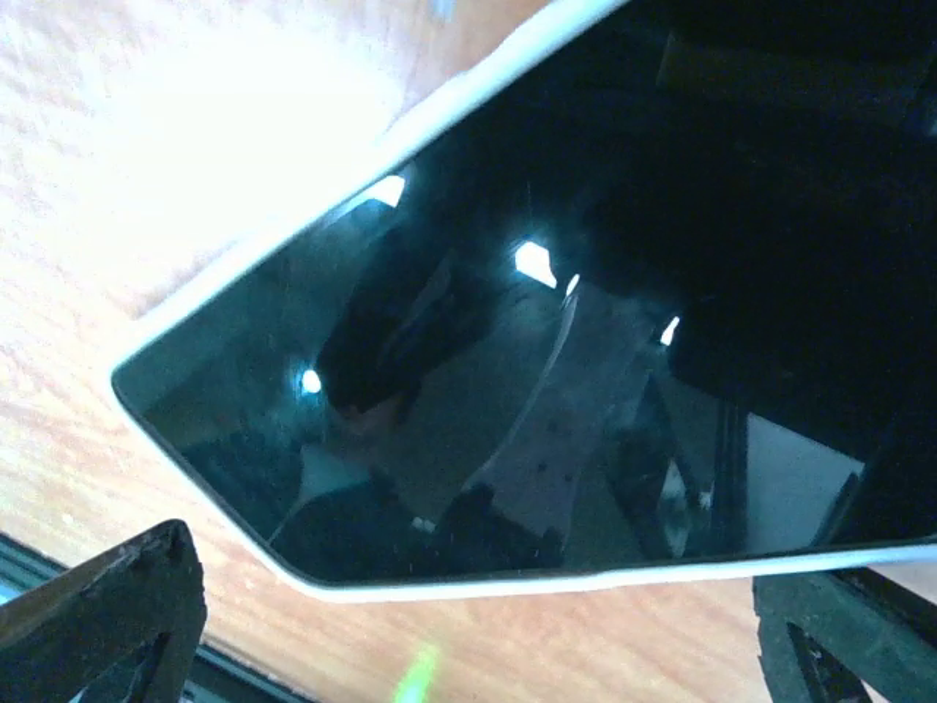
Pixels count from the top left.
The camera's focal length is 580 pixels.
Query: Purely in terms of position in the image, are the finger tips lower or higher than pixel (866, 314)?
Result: lower
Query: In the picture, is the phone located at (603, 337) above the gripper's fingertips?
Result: yes
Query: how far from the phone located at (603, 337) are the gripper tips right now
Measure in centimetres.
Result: around 4.2 cm
